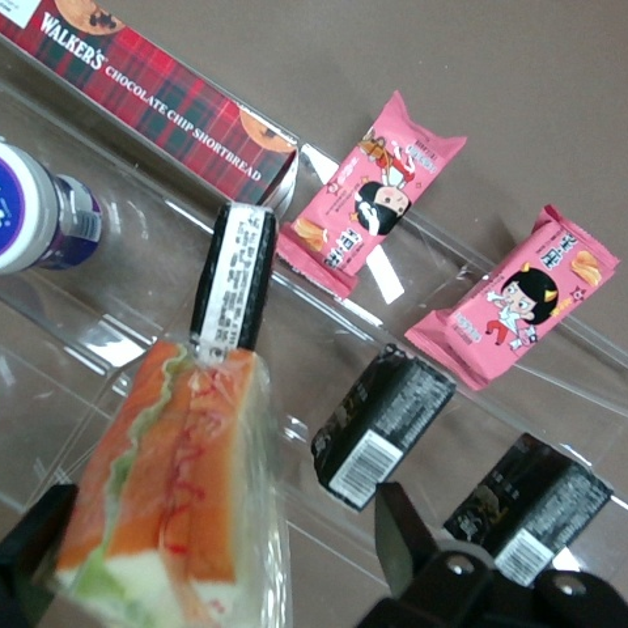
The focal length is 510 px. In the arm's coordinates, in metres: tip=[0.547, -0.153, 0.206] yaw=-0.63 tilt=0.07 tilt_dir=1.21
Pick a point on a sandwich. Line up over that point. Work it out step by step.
Sandwich: pixel (173, 486)
Going straight down, the gripper lands at: (231, 487)
Offset right in the picture ~ -0.014 m
Offset up in the picture ~ 0.008 m
Picture right, in the arm's axes = (cos(yaw), sin(yaw)) = (cos(-0.63), sin(-0.63)) = (0.808, -0.589)
Picture up, in the arm's axes = (-sin(yaw), cos(yaw)) = (0.589, 0.808)
Move = offset right * picture right + offset up * picture up = -0.014 * (0.808, -0.589) + 0.008 * (0.589, 0.808) = (-0.007, 0.015) m
Target = tip + move = (0.547, -0.153) + (-0.007, 0.015) = (0.540, -0.138) m
Length of the move = sqrt((-0.007)**2 + 0.015**2) = 0.017 m
Lined up before moving (within 0.02 m)? 0.017 < 0.02, so yes
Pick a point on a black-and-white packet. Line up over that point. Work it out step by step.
Black-and-white packet: pixel (234, 274)
Going straight down, the gripper lands at: (231, 487)
Offset right in the picture ~ -0.003 m
Offset up in the picture ~ 0.067 m
Picture right, in the arm's axes = (cos(yaw), sin(yaw)) = (cos(-0.63), sin(-0.63)) = (0.808, -0.589)
Picture up, in the arm's axes = (-sin(yaw), cos(yaw)) = (0.589, 0.808)
Move = offset right * picture right + offset up * picture up = -0.003 * (0.808, -0.589) + 0.067 * (0.589, 0.808) = (0.037, 0.056) m
Target = tip + move = (0.547, -0.153) + (0.037, 0.056) = (0.584, -0.097) m
Length of the move = sqrt(0.037**2 + 0.056**2) = 0.067 m
Lined up before moving (within 0.02 m)? 0.067 >= 0.02, so no
